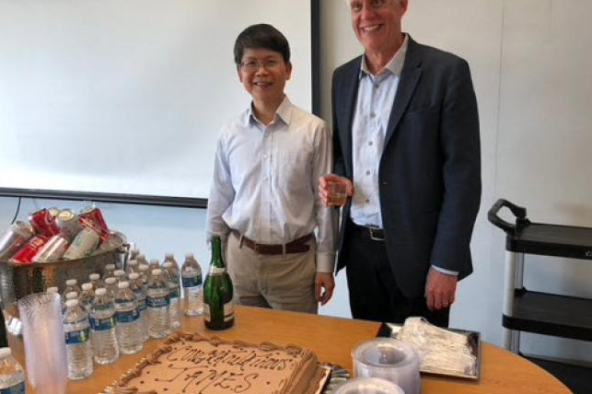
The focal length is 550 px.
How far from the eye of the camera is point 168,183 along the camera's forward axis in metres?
3.00

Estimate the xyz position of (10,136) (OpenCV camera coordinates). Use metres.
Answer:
(-1.68, -0.36, 3.27)

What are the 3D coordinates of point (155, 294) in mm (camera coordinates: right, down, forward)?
(-364, 251, 1432)

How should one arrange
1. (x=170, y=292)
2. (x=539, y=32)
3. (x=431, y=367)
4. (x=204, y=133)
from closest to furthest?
(x=431, y=367)
(x=170, y=292)
(x=539, y=32)
(x=204, y=133)

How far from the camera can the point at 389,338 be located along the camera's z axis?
1.30m

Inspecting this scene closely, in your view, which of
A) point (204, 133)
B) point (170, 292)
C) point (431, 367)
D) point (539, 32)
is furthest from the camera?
point (204, 133)

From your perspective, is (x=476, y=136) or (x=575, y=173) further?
(x=575, y=173)

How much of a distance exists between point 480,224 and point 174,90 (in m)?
1.67

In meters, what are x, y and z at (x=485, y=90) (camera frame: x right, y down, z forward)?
(0.83, -0.47, 2.37)

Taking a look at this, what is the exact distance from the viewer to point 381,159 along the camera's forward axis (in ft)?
5.65

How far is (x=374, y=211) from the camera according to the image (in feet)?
5.88

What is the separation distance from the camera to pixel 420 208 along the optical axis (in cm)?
172

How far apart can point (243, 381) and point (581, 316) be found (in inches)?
61.3

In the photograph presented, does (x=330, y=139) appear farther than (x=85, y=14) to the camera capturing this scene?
No

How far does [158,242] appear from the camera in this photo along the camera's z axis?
313 cm

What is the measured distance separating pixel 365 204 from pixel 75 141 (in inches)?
79.6

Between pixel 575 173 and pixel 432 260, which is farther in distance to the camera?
pixel 575 173

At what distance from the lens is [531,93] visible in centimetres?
231

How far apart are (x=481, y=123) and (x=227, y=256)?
128cm

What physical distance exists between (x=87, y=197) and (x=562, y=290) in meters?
2.52

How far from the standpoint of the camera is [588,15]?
7.13 feet

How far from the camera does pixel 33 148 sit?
3.24 m

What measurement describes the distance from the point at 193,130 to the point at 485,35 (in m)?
1.50
